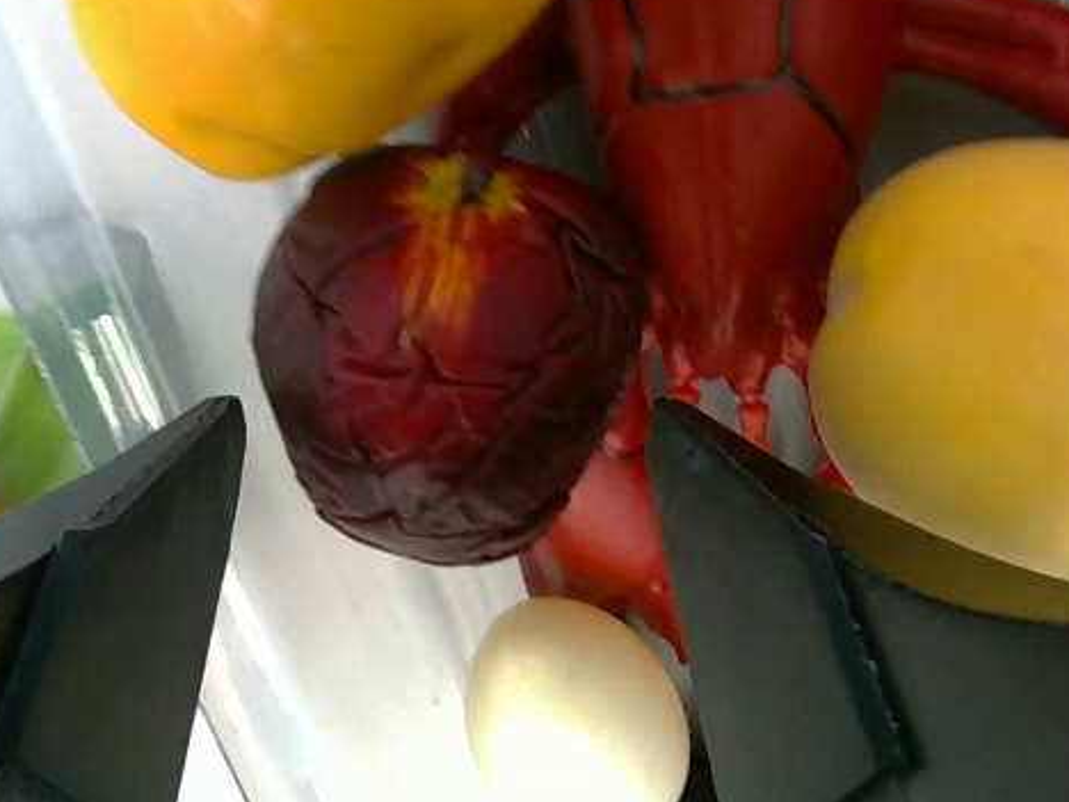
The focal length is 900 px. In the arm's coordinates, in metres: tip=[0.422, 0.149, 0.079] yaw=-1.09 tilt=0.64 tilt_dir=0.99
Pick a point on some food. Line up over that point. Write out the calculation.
Food: at (451, 300)
Where the gripper would land: (441, 421)
Gap right in the picture ≈ 0.009 m
Gap up in the picture ≈ 0.027 m
Picture right, in the arm's axes = (cos(yaw), sin(yaw)) = (cos(-1.09), sin(-1.09)) = (0.462, -0.887)
Picture up, in the arm's axes = (-sin(yaw), cos(yaw)) = (0.887, 0.462)
Move = gap right · picture right + gap up · picture up = 0.009 · (0.462, -0.887) + 0.027 · (0.887, 0.462) = (0.028, 0.004) m
New position = tip + move = (0.422, 0.149) + (0.028, 0.004) = (0.450, 0.153) m
Length of the move = √(0.028² + 0.004²) = 0.028 m
Lined up before moving (within 0.02 m)? 0.028 ≥ 0.02, so no
